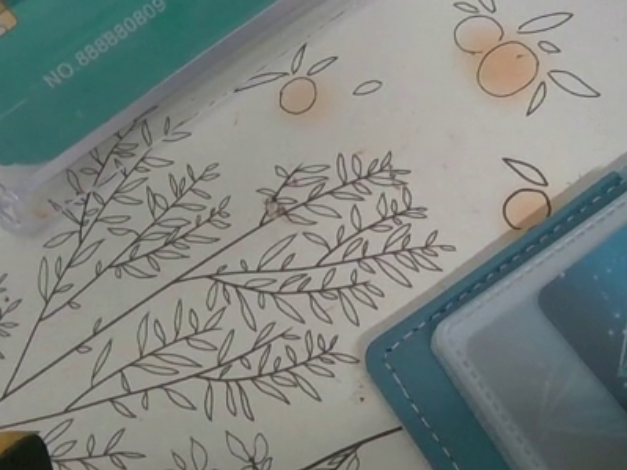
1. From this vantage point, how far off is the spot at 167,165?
13.2cm.
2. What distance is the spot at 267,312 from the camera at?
12.1cm.
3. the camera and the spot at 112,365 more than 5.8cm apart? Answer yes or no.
Yes.
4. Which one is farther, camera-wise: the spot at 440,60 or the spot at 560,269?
The spot at 440,60.
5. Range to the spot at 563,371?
10.1cm.
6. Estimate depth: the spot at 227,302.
12.3cm.
